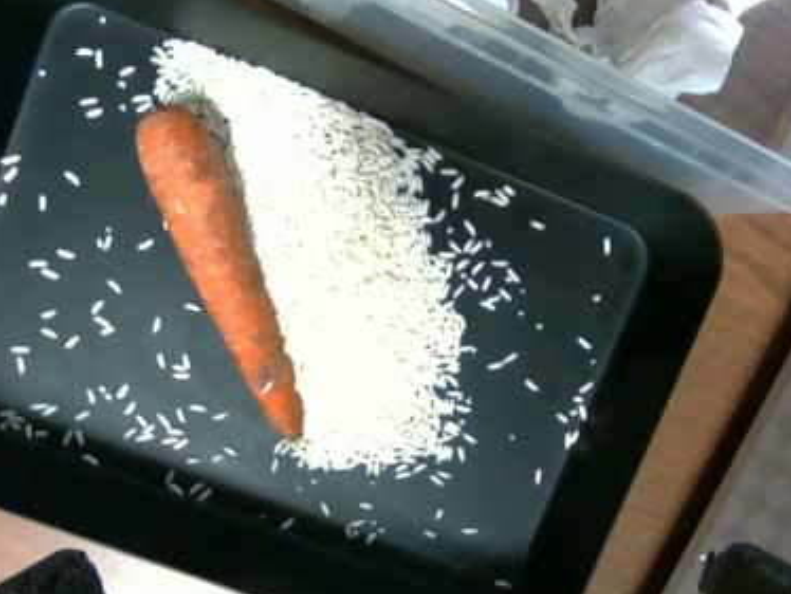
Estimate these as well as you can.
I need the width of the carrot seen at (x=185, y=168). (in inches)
0.9in
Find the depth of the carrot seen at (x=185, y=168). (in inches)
9.3in
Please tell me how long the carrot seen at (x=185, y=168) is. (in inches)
5.1in
